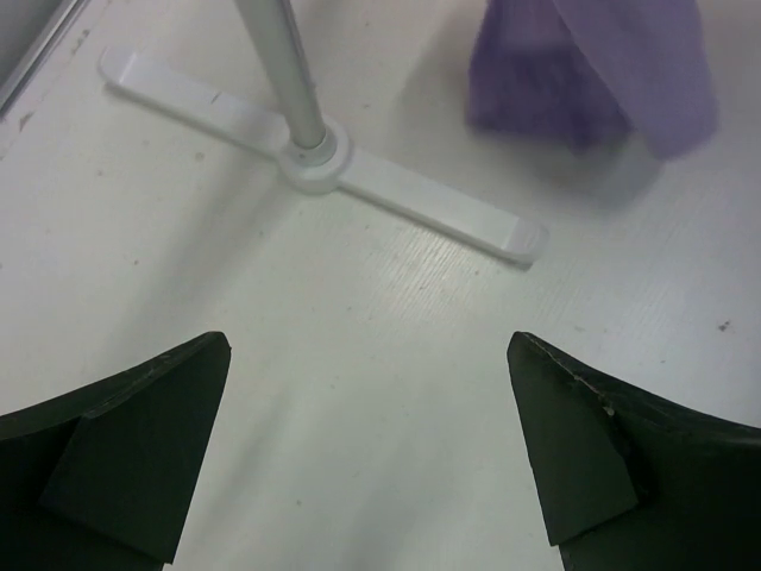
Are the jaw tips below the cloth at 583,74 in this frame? yes
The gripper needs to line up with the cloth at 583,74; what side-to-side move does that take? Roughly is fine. right by 15 cm
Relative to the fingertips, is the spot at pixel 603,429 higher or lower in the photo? lower
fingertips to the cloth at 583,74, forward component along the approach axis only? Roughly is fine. 26 cm
